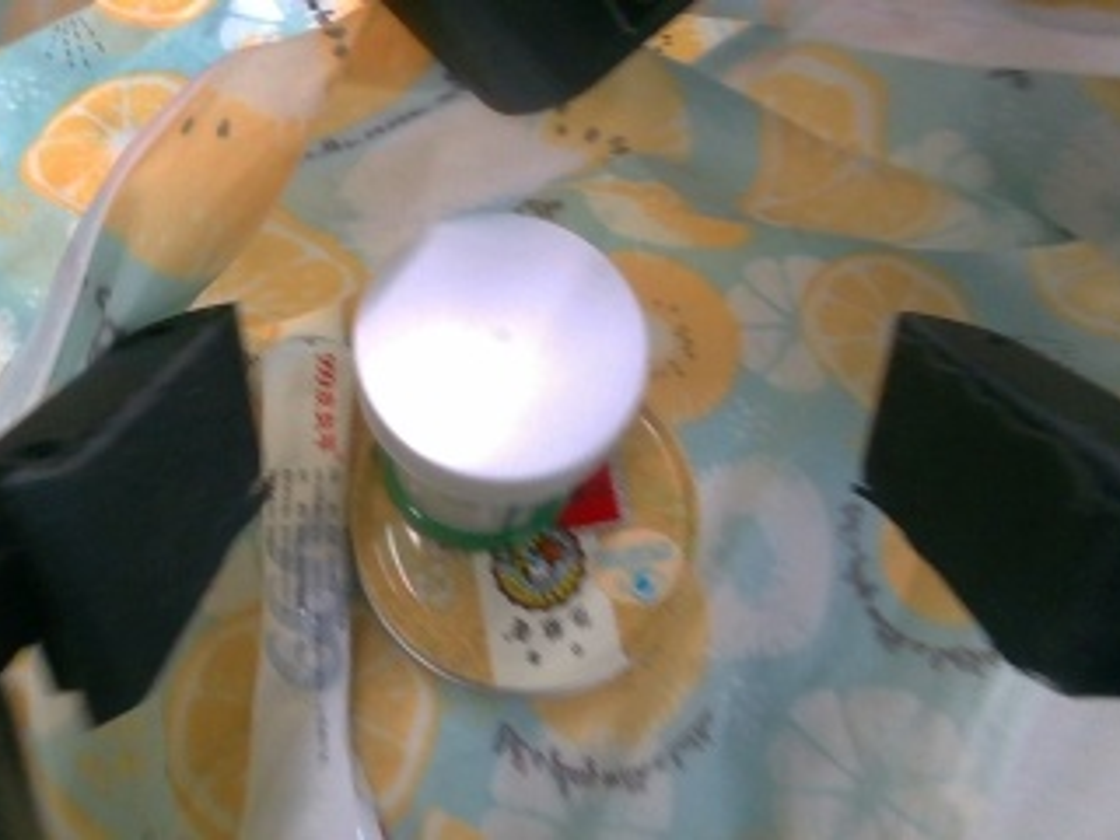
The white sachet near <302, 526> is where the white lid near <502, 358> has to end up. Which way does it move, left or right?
Left
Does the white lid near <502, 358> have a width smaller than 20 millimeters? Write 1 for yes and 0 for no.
0
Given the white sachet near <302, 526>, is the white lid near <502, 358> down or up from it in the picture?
Up
